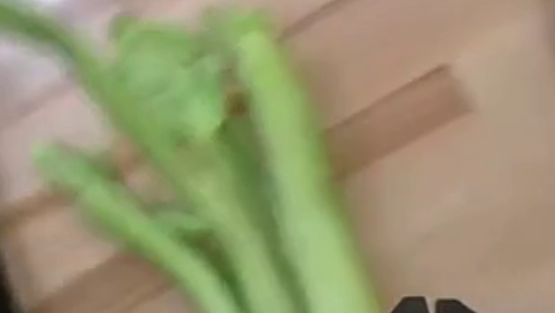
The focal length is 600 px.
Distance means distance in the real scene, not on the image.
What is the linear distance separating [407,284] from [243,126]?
91 mm

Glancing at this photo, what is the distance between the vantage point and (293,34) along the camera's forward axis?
255 millimetres

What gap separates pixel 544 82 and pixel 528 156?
0.03 meters

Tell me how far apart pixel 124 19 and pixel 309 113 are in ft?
0.33

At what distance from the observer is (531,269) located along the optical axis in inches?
7.85

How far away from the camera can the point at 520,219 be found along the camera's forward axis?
0.673 feet

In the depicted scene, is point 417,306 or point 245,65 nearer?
point 417,306

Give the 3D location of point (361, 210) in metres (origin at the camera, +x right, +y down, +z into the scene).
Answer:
(0.032, 0.020, 0.226)

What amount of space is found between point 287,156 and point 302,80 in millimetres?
37

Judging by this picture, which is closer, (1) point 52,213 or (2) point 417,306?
(2) point 417,306

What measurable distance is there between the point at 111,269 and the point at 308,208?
90 mm

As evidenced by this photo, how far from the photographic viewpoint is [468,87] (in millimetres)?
224

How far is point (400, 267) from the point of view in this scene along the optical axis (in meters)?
0.21

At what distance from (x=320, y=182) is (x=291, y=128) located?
2.4 centimetres

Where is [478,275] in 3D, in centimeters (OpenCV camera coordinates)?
(7.2, 4.2, 20.5)

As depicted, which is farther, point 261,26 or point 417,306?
point 261,26

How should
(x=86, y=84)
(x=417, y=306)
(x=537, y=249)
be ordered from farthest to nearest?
(x=86, y=84) > (x=537, y=249) > (x=417, y=306)

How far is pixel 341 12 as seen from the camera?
251mm

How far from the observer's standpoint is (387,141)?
23.0cm

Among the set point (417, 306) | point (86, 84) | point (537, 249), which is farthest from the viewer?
point (86, 84)

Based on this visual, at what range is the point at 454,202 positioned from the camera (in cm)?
21.5

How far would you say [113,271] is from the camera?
25.4 centimetres

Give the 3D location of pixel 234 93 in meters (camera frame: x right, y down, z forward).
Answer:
(-0.016, -0.025, 0.251)
